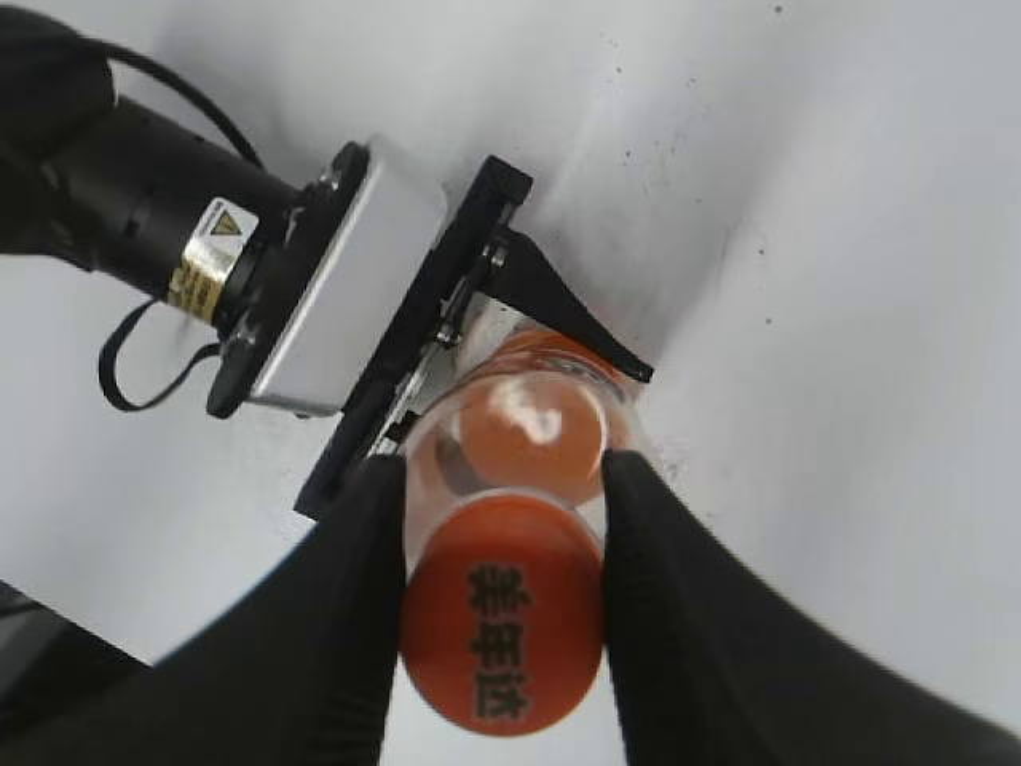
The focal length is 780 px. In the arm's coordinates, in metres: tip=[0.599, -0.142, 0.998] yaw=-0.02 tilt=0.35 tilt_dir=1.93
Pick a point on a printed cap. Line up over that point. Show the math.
Printed cap: pixel (503, 631)
Spot straight below the gripper: (506, 517)
Error right in the picture ~ 0.001 m
Error up in the picture ~ -0.010 m
Picture right, in the arm's axes = (cos(yaw), sin(yaw)) = (cos(-0.02), sin(-0.02)) = (1.000, -0.020)
Picture up, in the arm's axes = (-sin(yaw), cos(yaw)) = (0.020, 1.000)
Move = error right * picture right + error up * picture up = 0.001 * (1.000, -0.020) + (-0.010) * (0.020, 1.000) = (0.001, -0.010) m
Goal = tip + move = (0.599, -0.142) + (0.001, -0.010) = (0.600, -0.152) m
Distance to move = sqrt(0.001**2 + (-0.010)**2) = 0.010 m
Lined up already (within 0.02 m)? 0.010 < 0.02, so yes
